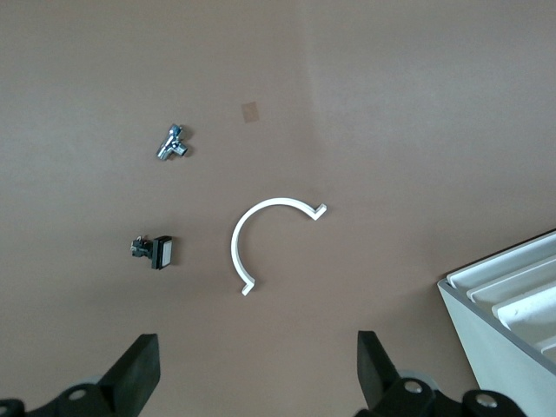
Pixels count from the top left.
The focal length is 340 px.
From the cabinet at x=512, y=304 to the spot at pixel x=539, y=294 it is 3 centimetres.
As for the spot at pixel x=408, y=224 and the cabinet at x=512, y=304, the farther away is the spot at pixel x=408, y=224.
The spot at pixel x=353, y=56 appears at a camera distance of 52 centimetres.
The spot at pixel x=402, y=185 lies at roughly 55 centimetres from the camera.
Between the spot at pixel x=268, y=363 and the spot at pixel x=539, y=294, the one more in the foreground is the spot at pixel x=539, y=294.
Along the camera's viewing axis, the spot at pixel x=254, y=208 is 55 centimetres out.
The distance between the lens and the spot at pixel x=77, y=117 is 54 centimetres.
